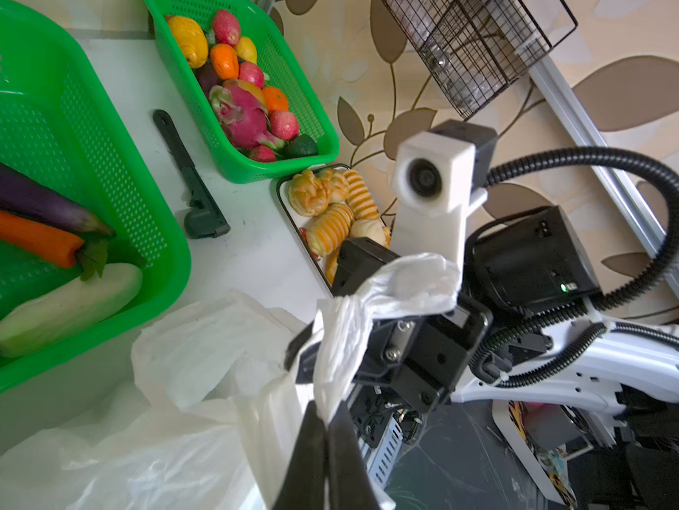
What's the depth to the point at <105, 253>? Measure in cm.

Somewhere near 29.6 cm.

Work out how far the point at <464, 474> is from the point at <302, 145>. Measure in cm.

Best guess: 69.3 cm.

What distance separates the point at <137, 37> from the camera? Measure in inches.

Somewhere near 19.9 in.

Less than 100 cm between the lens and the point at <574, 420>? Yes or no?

yes

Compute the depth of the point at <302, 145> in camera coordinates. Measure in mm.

The depth is 558 mm.

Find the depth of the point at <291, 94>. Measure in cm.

About 61.2 cm from the camera.

